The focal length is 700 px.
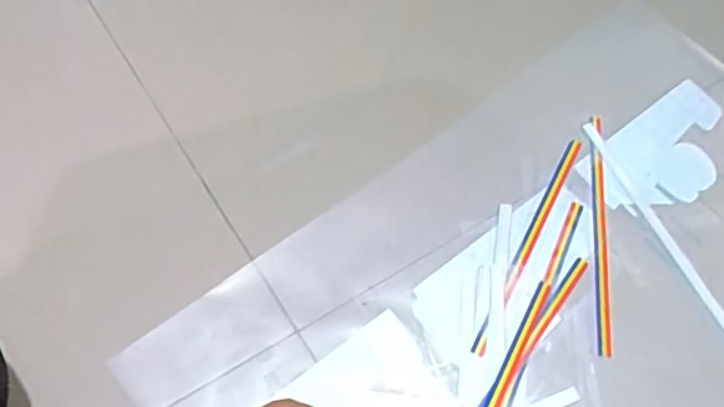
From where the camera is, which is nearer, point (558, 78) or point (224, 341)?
point (224, 341)

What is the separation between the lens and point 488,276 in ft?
1.796

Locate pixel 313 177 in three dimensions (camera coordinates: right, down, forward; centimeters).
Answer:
(-4.0, -2.1, 58.4)

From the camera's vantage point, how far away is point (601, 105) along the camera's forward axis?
634mm

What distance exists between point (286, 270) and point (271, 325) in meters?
0.044

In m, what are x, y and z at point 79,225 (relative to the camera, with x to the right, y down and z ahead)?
(-0.224, 0.017, 0.555)

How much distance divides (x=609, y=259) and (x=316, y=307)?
241 millimetres

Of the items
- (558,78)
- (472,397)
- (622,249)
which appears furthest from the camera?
(558,78)

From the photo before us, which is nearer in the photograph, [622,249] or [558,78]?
[622,249]

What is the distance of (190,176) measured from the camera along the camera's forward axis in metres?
0.577

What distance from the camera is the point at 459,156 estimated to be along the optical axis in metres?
0.607

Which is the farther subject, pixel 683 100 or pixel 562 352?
pixel 683 100

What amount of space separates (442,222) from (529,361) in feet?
0.426

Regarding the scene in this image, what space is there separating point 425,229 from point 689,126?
0.271 metres

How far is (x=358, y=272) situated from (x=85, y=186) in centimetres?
23.3

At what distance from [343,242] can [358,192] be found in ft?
0.161

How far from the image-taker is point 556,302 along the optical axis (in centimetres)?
54.7

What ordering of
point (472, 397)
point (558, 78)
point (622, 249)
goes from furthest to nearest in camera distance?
point (558, 78) > point (622, 249) > point (472, 397)

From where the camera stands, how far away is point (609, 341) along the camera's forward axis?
53.2cm

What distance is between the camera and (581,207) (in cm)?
58.5

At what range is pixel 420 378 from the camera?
50.7 centimetres

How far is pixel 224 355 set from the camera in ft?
1.659

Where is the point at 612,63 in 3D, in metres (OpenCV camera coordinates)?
(0.230, -0.129, 0.643)
